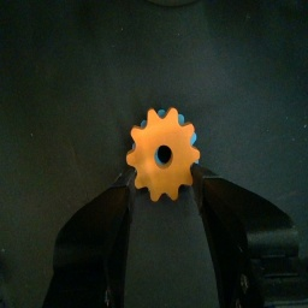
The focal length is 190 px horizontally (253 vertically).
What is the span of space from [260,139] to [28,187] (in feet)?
0.664

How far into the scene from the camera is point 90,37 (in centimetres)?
15.2

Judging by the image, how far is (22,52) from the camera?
0.152m

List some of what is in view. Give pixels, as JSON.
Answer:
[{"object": "yellow gear", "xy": [167, 153]}]

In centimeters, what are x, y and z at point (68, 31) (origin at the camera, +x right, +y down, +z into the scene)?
(-7.0, -7.4, 15.2)

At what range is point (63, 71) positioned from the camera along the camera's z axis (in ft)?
0.505

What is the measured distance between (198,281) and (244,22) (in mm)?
173

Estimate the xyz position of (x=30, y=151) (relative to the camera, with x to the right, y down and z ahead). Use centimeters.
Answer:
(-10.5, -0.1, 15.8)

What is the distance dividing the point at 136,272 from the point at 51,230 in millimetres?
80

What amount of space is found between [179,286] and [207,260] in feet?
0.102

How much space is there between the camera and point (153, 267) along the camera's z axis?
0.169m

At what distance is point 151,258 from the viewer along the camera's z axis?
168mm

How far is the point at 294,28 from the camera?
15.5 cm

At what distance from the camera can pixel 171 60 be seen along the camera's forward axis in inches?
6.12

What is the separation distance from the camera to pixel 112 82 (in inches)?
6.12
